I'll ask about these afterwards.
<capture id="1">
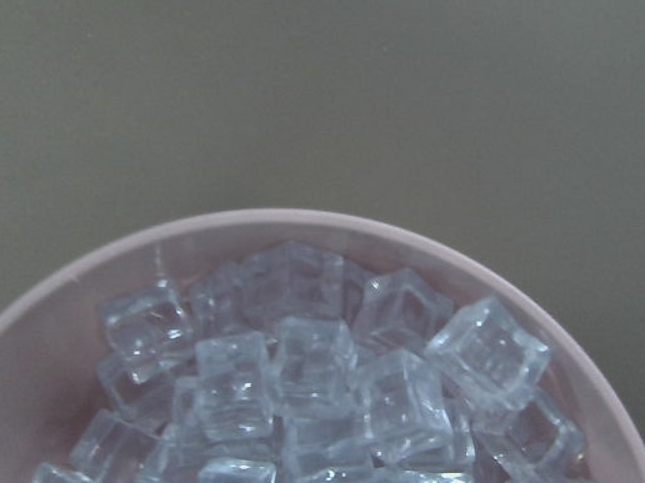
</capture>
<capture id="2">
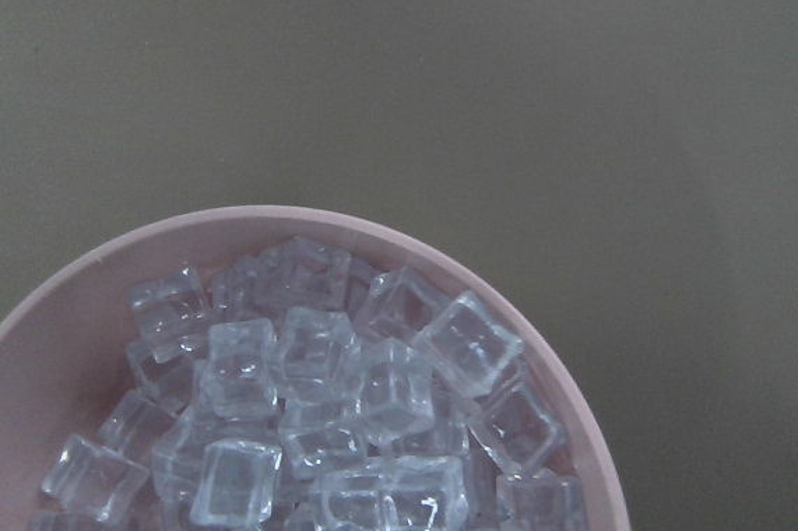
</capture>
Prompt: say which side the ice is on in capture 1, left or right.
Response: Right

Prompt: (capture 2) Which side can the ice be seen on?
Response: Left

